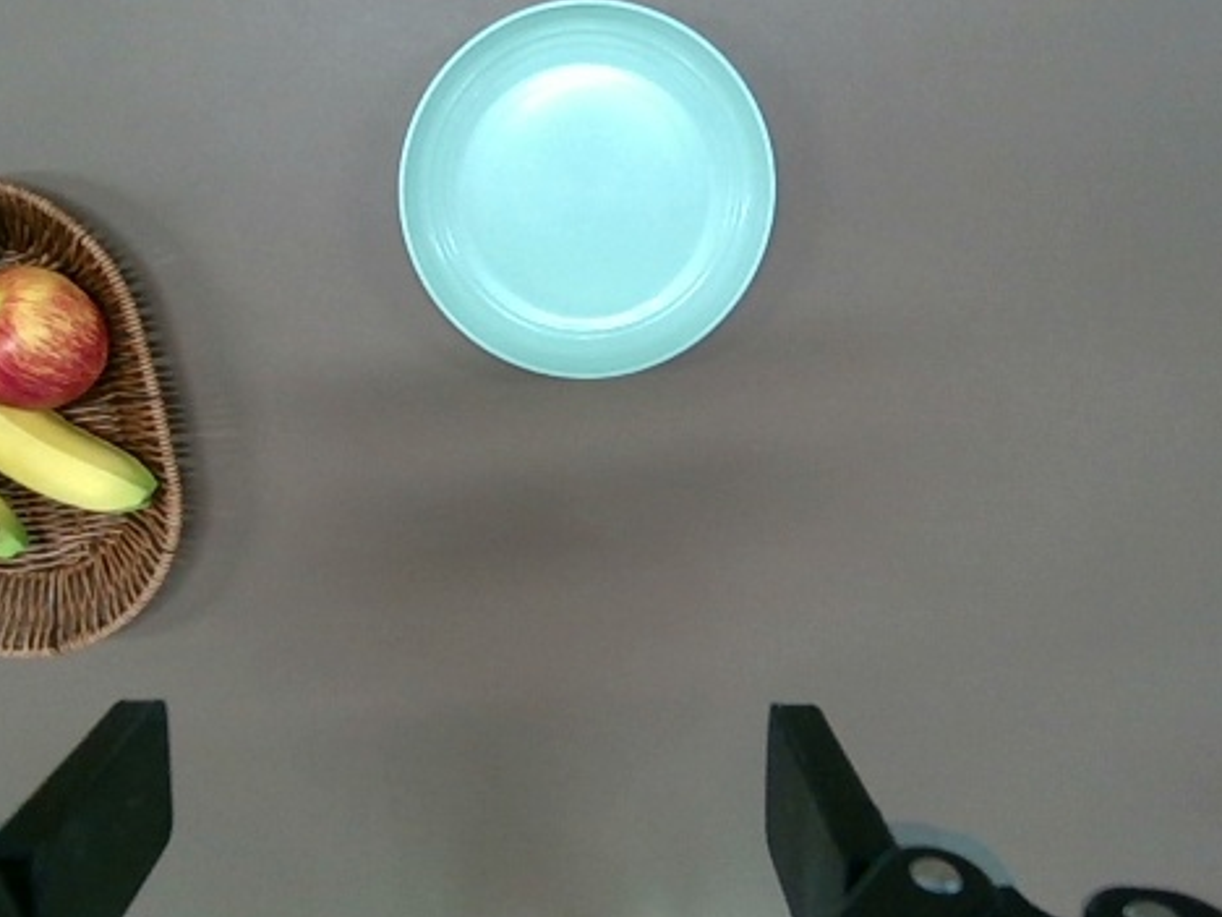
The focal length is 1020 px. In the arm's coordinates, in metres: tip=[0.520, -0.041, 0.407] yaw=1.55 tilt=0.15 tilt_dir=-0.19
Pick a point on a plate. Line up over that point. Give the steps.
Plate: at (588, 176)
Going straight down, the gripper lands at: (534, 284)
Gap right in the image: about 0.030 m
Gap up in the image: about 0.058 m
Image right, in the arm's axes = (cos(yaw), sin(yaw)) = (cos(1.55), sin(1.55)) = (0.021, 1.000)
Image up, in the arm's axes = (-sin(yaw), cos(yaw)) = (-1.000, 0.021)
Move = gap right * image right + gap up * image up = 0.030 * (0.021, 1.000) + 0.058 * (-1.000, 0.021) = (-0.057, 0.031) m
Target = tip + move = (0.520, -0.041) + (-0.057, 0.031) = (0.463, -0.010) m
Length of the move = sqrt((-0.057)^2 + 0.031^2) = 0.065 m
Lined up already (within 0.02 m)? 0.065 >= 0.02, so no
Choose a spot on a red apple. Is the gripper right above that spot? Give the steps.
Red apple: at (24, 338)
Going straight down, the gripper lands at: (534, 284)
Gap right in the image: about -0.255 m
Gap up in the image: about -0.011 m
Image right, in the arm's axes = (cos(yaw), sin(yaw)) = (cos(1.55), sin(1.55)) = (0.021, 1.000)
Image up, in the arm's axes = (-sin(yaw), cos(yaw)) = (-1.000, 0.021)
Move = gap right * image right + gap up * image up = -0.255 * (0.021, 1.000) + (-0.011) * (-1.000, 0.021) = (0.006, -0.255) m
Target = tip + move = (0.520, -0.041) + (0.006, -0.255) = (0.526, -0.296) m
Length of the move = sqrt(0.006^2 + (-0.255)^2) = 0.255 m
Lined up (within 0.02 m)? 0.255 >= 0.02, so no
